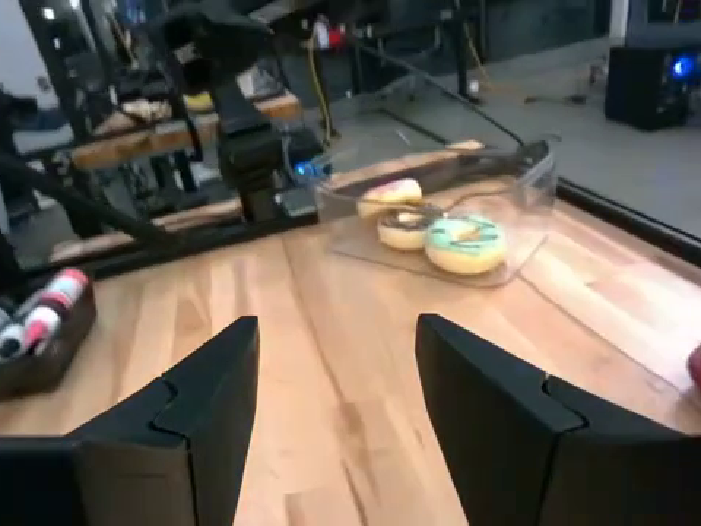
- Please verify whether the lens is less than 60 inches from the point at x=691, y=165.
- No.
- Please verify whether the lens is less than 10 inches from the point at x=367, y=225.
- No.
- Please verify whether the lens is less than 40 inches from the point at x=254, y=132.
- Yes.
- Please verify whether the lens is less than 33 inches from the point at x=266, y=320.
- Yes.
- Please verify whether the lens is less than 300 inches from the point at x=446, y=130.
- Yes.
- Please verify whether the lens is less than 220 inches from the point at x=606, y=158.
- Yes.
